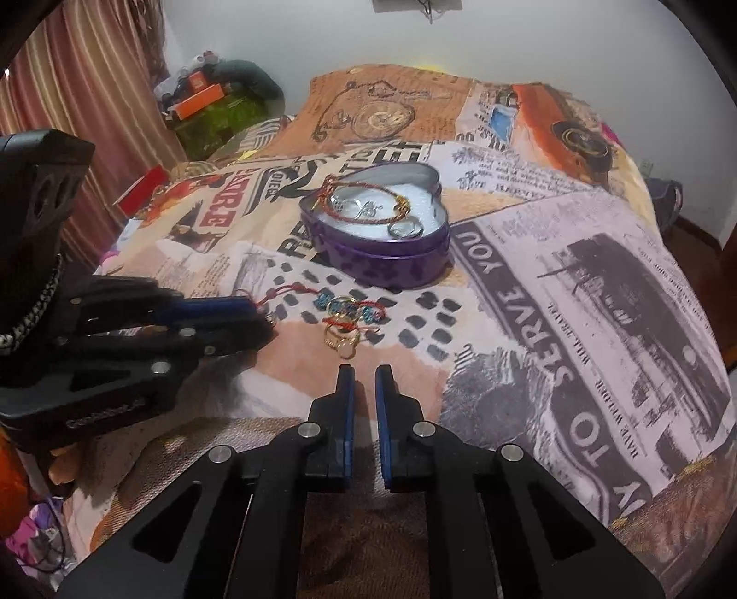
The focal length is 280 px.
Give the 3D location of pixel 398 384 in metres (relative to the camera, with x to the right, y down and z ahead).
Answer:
(0.018, 0.036, 0.125)

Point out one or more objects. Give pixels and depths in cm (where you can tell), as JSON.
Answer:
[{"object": "striped curtain", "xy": [69, 92]}, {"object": "tin", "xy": [392, 263], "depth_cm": 15.0}, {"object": "gold hoops", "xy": [343, 343]}]

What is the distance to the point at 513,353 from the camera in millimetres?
121

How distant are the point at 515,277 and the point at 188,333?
0.571 feet

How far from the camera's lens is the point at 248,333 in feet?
0.442

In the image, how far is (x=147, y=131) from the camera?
1152 mm

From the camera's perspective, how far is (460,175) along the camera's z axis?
0.220 metres

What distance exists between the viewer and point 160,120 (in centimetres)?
117.5

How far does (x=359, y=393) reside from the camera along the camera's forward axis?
123mm

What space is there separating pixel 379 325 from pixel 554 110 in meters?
0.678

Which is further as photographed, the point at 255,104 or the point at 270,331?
the point at 255,104

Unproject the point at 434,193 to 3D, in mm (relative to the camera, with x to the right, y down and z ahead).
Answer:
(51, -75, 178)

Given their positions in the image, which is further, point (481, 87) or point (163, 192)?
point (163, 192)

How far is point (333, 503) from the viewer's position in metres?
0.082

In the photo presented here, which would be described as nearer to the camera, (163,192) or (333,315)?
(333,315)

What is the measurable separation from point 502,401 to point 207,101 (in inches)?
67.52

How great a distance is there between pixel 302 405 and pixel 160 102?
2.038 meters

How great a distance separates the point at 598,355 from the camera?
0.104m
